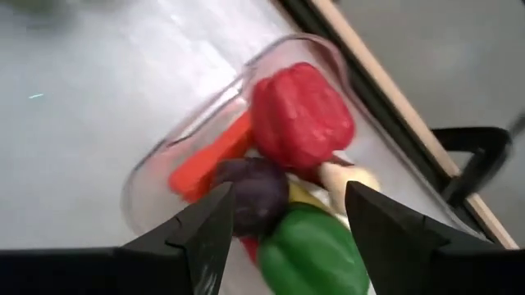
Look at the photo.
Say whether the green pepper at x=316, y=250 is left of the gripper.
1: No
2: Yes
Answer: 1: No
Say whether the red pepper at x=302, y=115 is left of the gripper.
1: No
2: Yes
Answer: 1: No
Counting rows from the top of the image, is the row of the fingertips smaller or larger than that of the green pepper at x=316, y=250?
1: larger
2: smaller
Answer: 2: smaller
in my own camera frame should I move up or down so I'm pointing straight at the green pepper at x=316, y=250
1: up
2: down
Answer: 2: down
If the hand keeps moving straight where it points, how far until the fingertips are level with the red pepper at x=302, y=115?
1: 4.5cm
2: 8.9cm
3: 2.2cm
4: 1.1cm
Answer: 2: 8.9cm
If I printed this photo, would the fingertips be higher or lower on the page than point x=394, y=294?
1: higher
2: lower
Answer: 1: higher
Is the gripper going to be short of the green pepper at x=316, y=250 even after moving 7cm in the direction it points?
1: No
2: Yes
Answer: 1: No
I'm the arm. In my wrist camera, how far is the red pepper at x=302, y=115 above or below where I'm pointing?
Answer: Up 1.2cm
